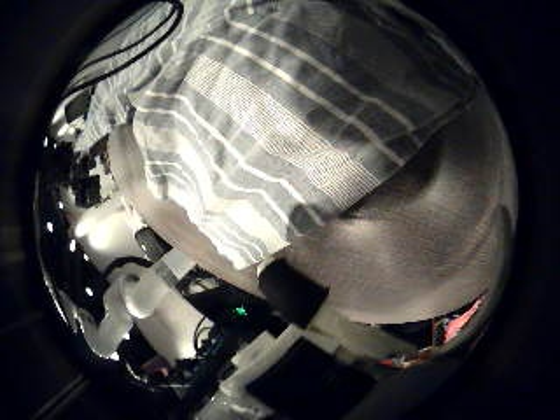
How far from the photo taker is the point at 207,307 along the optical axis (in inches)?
14.07

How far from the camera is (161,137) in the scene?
2.94 inches

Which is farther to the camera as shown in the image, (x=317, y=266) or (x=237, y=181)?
(x=317, y=266)

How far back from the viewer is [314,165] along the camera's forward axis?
58 mm

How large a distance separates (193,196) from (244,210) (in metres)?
0.061

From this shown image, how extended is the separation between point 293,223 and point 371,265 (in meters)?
0.072

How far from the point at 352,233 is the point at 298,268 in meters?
0.062

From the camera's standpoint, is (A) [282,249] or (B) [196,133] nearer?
(B) [196,133]

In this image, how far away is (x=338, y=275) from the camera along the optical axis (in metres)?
0.100

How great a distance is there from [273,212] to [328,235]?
0.040 metres

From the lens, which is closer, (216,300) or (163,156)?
(163,156)

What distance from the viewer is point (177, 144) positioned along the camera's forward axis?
83mm

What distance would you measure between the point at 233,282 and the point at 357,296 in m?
0.189

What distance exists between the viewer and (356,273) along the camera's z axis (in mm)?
91

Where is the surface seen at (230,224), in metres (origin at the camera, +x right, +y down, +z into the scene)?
(-0.036, 0.014, 0.101)

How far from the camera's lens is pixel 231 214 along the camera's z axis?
9.4 cm

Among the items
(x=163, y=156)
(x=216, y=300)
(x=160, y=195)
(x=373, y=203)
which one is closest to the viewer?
(x=373, y=203)

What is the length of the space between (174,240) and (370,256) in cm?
33.4

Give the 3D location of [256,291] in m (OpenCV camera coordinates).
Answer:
(-0.029, 0.131, 0.182)

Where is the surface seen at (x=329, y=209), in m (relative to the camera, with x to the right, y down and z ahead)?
(0.028, 0.001, 0.065)

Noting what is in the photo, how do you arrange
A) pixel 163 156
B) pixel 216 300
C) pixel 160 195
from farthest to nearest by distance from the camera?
pixel 216 300 → pixel 160 195 → pixel 163 156

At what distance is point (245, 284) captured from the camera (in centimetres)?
18.3

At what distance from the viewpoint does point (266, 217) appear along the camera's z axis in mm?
83
